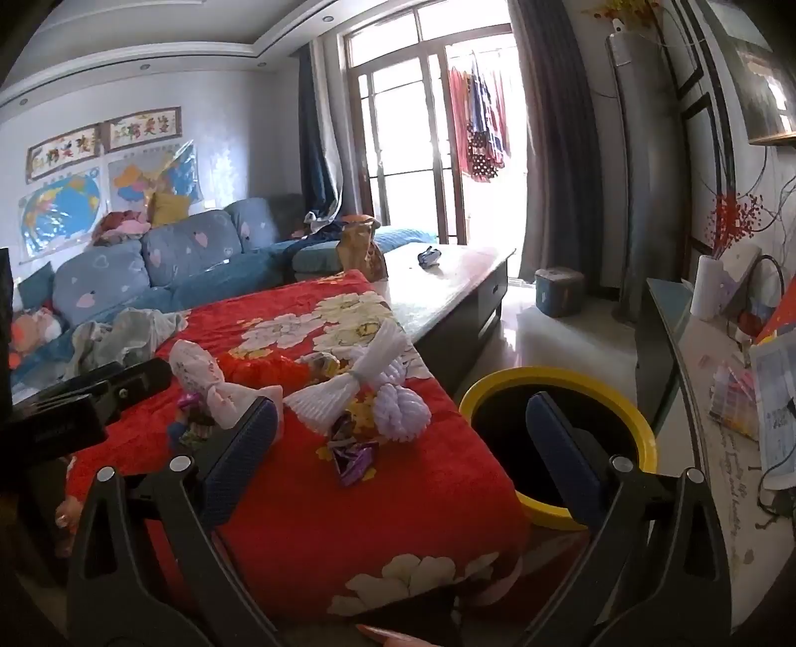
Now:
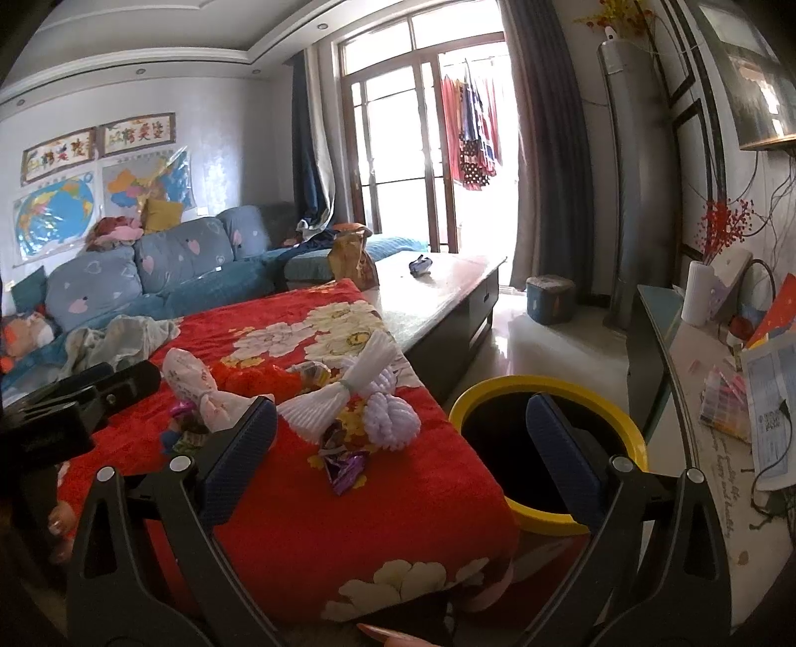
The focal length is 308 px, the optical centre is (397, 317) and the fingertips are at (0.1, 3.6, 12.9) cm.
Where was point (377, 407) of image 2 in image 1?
[387, 398]
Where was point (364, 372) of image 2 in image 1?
[374, 363]
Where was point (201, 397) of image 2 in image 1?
[208, 389]
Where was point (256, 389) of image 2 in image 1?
[263, 380]
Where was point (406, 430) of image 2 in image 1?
[416, 421]
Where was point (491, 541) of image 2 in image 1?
[501, 535]
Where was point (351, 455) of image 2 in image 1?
[361, 447]
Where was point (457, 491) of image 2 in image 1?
[467, 484]
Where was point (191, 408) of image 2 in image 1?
[198, 400]
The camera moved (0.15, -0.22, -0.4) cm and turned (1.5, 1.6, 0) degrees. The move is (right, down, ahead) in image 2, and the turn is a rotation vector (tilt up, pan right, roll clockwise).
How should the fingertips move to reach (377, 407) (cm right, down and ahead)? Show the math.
In image 1: (387, 398)
Lens distortion: small
Corrected for the turn = (387, 398) rotated by (-1.5, -1.6, 0) degrees = (378, 407)
Parallax in x = 378 − 377 = 1 px, too small to triangulate
Depth ≈ 28.1 cm
Right of the camera ≈ -1.9 cm
Down from the camera ≈ 8.5 cm
From the fingertips = (right, down, depth) − fingertips = (-1.9, 8.5, 28.1) − (0.1, 3.6, 12.9) = (-2.0, 4.9, 15.2) cm
Between the fingers? no
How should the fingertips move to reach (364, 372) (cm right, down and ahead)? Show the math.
In image 1: (374, 363)
Lens distortion: small
Corrected for the turn = (374, 363) rotated by (-1.5, -1.6, 0) degrees = (365, 371)
Parallax in x = 365 − 364 = 1 px, too small to triangulate
Depth ≈ 31.1 cm
Right of the camera ≈ -3.4 cm
Down from the camera ≈ 5.7 cm
From the fingertips = (right, down, depth) − fingertips = (-3.4, 5.7, 31.1) − (0.1, 3.6, 12.9) = (-3.5, 2.1, 18.2) cm
Between the fingers? no
